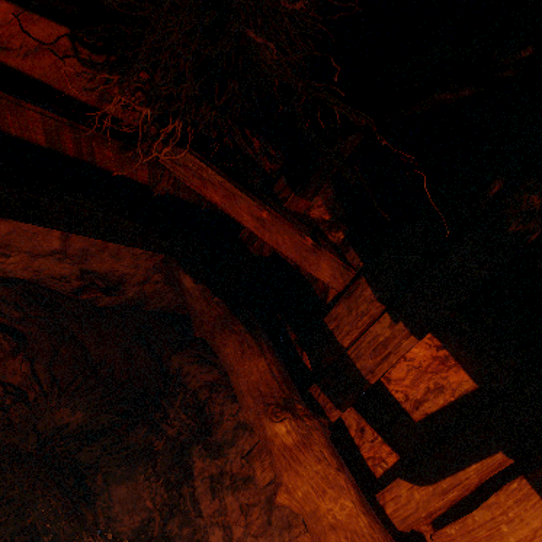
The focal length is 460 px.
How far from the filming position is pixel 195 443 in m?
3.88

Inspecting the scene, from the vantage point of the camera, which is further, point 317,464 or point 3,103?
point 317,464

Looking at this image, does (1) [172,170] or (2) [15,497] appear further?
(2) [15,497]

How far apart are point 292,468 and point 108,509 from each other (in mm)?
2405

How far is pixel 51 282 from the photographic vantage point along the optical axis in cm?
320

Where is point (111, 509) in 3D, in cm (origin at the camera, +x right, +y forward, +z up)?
(-139, 382, -208)

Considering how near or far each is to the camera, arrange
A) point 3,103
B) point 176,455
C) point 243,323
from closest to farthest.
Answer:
point 3,103
point 243,323
point 176,455

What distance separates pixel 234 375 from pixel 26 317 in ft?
5.84

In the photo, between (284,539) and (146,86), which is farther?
(284,539)

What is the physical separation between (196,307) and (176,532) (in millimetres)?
2046

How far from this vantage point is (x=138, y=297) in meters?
3.60

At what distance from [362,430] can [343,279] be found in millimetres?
904

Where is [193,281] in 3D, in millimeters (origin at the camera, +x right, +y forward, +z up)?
(-500, 3095, -88)

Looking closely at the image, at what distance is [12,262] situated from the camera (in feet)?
9.70

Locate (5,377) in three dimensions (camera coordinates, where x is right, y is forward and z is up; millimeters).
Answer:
(-1913, 3346, -784)

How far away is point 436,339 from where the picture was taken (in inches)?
97.2

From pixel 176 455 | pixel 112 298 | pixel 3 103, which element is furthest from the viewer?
pixel 176 455

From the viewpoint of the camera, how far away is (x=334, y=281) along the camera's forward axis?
9.11 feet

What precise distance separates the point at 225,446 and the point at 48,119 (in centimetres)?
267

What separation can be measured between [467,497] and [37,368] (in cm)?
307

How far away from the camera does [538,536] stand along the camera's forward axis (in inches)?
71.4

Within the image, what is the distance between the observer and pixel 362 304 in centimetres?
259

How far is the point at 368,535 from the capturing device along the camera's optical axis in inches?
81.3
